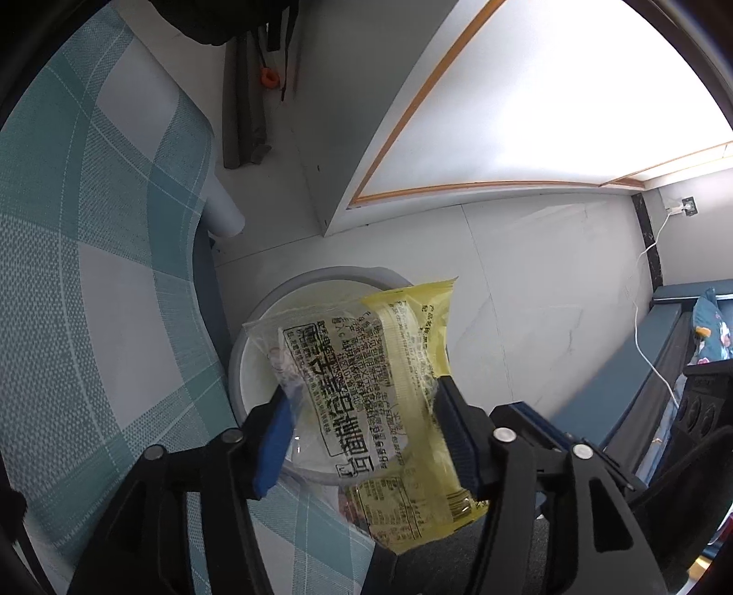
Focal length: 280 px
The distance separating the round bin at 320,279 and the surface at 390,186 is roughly 16.7 centimeters.
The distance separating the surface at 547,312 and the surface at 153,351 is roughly 75.2 centimeters.
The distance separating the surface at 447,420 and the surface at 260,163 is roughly 50.6 centimeters.
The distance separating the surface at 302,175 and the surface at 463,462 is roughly 49.4 centimeters.
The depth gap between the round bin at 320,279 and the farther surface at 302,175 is 20.8 centimeters.
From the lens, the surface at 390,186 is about 32.6 centimeters away.
